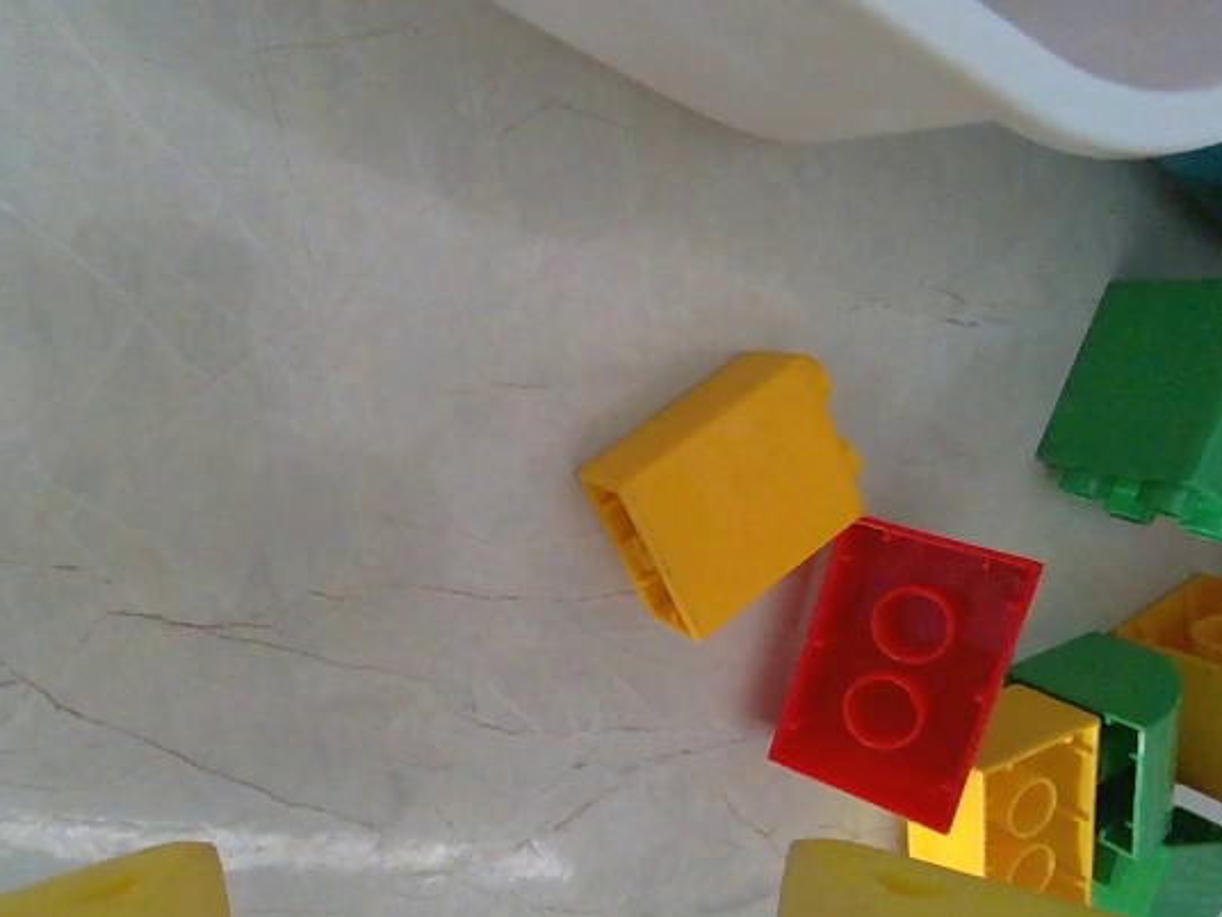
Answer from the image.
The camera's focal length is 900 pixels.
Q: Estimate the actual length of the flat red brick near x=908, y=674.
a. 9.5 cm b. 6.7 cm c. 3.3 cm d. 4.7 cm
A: d
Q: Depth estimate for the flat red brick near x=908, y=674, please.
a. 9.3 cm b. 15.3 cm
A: b
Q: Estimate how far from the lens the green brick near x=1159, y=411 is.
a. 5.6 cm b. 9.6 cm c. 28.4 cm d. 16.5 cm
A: d
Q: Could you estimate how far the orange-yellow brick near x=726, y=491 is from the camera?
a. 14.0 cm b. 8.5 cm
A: a
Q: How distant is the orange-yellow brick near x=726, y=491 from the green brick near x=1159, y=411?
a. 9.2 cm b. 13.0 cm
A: a
